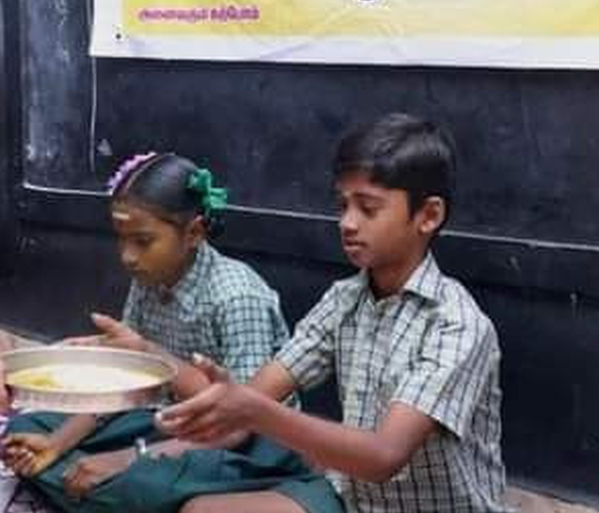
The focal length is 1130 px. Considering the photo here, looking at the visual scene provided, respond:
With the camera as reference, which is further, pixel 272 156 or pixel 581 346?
pixel 272 156

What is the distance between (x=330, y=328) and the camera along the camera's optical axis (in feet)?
6.10

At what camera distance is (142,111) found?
2.71 metres

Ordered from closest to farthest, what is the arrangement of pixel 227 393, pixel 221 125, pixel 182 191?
pixel 227 393 → pixel 182 191 → pixel 221 125

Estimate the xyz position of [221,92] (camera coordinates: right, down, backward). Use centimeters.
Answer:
(-17, -36, -249)

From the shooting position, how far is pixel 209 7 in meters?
2.42

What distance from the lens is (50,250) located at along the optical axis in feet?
10.2

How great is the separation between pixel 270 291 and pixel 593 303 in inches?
25.1

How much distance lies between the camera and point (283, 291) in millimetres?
2431

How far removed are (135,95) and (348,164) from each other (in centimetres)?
112

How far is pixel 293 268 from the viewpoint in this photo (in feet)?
7.90

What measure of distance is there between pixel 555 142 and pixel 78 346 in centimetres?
87

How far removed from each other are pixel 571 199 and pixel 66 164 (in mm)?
1519

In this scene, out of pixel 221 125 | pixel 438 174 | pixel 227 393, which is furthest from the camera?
pixel 221 125

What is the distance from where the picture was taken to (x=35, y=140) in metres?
3.08

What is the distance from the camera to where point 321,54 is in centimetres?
222

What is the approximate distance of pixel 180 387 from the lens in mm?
1765

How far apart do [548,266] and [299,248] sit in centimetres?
59

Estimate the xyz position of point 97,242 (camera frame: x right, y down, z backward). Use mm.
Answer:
(-526, -39, -2952)

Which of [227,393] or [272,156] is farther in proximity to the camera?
[272,156]

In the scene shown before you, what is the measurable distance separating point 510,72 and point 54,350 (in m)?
0.91

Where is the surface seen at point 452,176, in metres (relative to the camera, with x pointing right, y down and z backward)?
(0.28, -0.14, -2.03)

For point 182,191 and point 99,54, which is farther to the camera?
point 99,54
